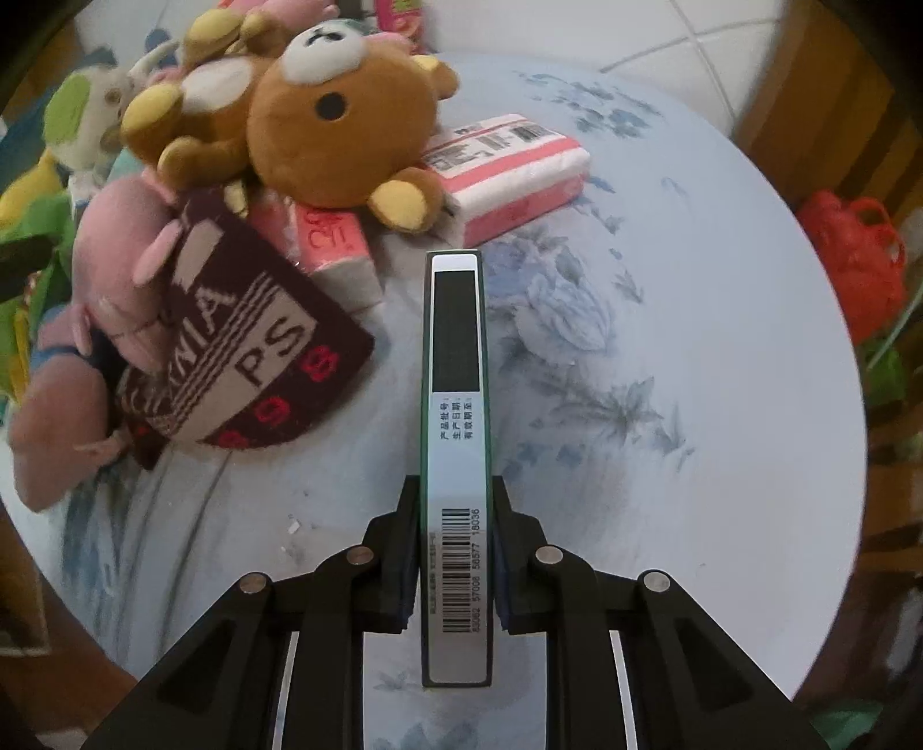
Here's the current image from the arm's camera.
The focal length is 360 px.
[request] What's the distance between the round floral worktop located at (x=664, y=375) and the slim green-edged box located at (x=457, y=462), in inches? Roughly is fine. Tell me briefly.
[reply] Close to 7 inches.
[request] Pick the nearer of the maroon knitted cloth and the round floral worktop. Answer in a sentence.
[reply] Pretty sure it's the maroon knitted cloth.
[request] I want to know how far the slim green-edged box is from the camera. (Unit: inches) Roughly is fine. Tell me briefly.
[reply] Maybe 4 inches.
